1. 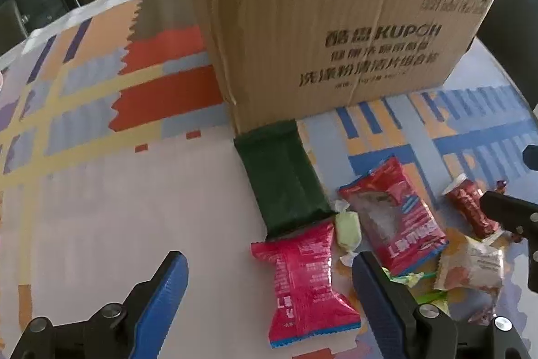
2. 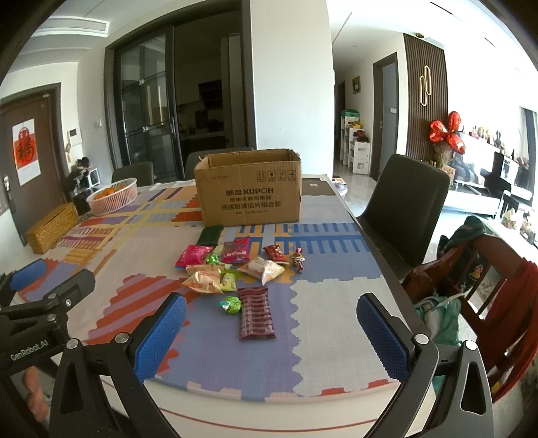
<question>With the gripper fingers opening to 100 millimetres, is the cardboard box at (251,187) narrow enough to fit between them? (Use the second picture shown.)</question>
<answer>No</answer>
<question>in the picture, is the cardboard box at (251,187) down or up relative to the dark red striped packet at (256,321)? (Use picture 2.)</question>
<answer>Up</answer>
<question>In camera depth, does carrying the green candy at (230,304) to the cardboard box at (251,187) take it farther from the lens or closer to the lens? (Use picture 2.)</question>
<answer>Farther</answer>
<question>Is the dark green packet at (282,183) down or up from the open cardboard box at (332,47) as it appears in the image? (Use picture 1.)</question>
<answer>Down</answer>
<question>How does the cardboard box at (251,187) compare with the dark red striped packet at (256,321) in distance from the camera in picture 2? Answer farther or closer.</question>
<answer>Farther</answer>
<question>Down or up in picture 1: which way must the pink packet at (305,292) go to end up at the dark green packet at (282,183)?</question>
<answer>Up</answer>
